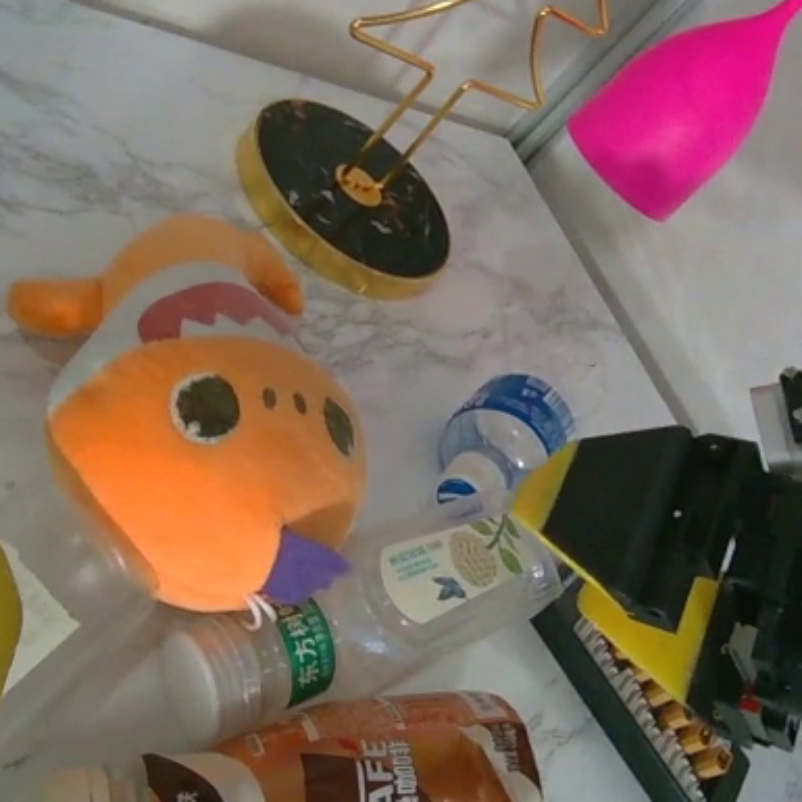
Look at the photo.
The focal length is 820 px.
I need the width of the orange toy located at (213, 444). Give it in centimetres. 9.6 centimetres.
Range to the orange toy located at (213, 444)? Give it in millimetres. 252 millimetres.
